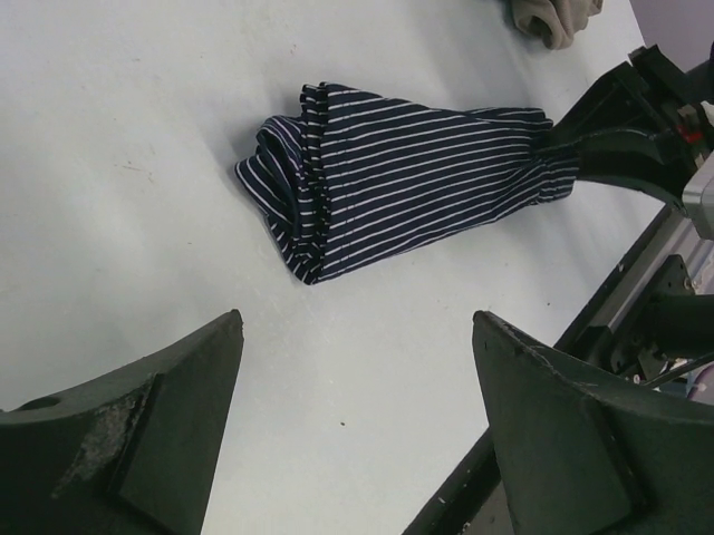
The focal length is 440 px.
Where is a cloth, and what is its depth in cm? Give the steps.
Location: (365, 178)
Edges: (382, 97), (432, 241)
Size in the image = √((432 − 382)² + (241 − 97)²) = 152 px
Actual size ≈ 9.6 cm
Depth = focal length × actual size / size in the image = 440 × 9.6 / 152 = 27.8 cm
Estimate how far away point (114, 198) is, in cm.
19.9
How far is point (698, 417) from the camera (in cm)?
6.1
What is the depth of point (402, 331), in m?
0.281
